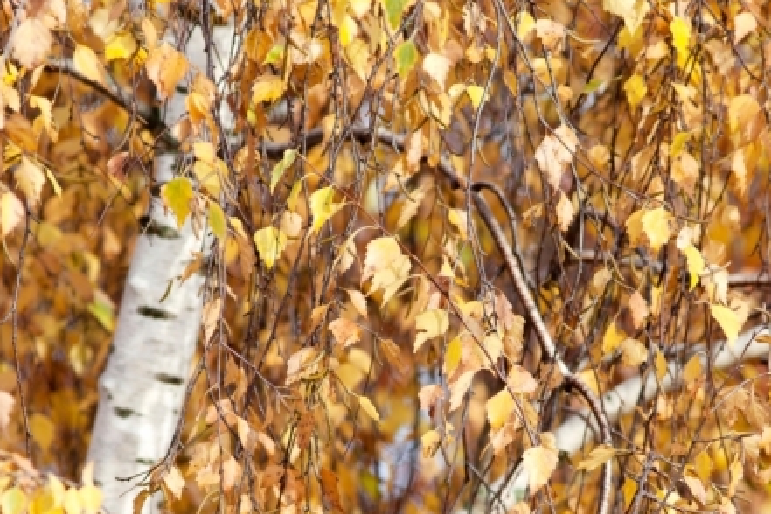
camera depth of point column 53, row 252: 7.3 feet.
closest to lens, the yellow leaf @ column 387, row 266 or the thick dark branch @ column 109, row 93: The yellow leaf.
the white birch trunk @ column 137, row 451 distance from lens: 5.7 feet.
